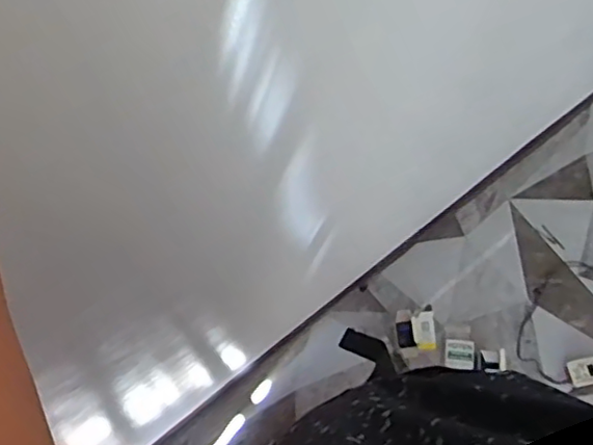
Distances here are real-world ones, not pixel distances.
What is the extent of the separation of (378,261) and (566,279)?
0.561 m

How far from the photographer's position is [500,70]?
1.913 m

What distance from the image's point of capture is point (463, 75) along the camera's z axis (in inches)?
75.95

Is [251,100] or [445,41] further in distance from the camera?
[445,41]

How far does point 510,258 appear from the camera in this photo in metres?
1.957

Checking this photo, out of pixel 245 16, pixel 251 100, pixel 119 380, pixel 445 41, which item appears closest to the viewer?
pixel 245 16

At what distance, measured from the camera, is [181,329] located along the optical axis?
1.785 meters

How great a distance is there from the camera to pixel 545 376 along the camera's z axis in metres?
1.780

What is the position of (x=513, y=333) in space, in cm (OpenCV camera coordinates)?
(62.6, 31.9, 183.0)

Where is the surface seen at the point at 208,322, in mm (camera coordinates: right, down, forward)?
(-252, 286, 1807)

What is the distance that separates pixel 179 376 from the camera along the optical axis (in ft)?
5.884

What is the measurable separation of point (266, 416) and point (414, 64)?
113.0 centimetres

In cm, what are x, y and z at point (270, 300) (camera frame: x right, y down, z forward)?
(-7.4, 22.3, 180.2)

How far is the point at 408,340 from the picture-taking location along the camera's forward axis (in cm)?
177.3

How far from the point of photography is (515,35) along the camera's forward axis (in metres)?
1.852

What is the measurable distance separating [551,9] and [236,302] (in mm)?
1210

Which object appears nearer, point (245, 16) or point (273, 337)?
point (245, 16)

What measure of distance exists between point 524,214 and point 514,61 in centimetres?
46.8

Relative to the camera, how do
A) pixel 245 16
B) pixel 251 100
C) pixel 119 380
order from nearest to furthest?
pixel 245 16 < pixel 251 100 < pixel 119 380

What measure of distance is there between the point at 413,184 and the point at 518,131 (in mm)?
371

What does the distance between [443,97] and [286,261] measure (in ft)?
2.386

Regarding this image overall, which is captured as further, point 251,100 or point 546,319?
point 546,319

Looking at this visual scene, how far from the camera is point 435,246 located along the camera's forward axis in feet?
6.498
